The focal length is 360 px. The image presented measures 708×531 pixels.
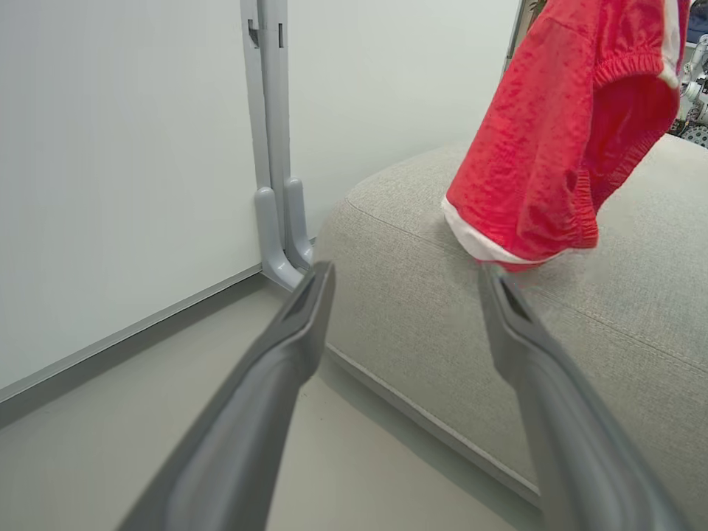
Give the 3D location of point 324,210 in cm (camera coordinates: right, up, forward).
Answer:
(-6.4, 13.2, 85.4)

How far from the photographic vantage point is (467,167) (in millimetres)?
322

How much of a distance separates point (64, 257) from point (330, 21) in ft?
1.85

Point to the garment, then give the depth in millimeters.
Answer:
[558,141], 243 millimeters

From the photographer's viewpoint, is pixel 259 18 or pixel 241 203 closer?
pixel 259 18

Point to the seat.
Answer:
(662, 310)

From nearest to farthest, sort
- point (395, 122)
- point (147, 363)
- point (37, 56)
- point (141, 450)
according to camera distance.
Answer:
point (37, 56) < point (141, 450) < point (147, 363) < point (395, 122)

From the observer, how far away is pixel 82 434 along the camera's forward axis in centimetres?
54.1

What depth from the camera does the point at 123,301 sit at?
586 millimetres

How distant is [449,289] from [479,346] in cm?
6.5

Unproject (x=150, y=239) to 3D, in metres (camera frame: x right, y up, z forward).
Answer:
(-0.304, 0.041, 0.575)

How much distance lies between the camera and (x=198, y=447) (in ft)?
0.20

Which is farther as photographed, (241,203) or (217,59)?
(241,203)

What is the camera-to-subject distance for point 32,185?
1.445 ft

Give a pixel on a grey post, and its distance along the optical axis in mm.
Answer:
(272, 147), 672 mm

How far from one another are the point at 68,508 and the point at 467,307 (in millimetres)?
538

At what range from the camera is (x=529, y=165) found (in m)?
0.28

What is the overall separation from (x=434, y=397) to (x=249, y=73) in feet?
1.83

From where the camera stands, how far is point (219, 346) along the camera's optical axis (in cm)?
67.8

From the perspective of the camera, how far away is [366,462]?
52.0 cm
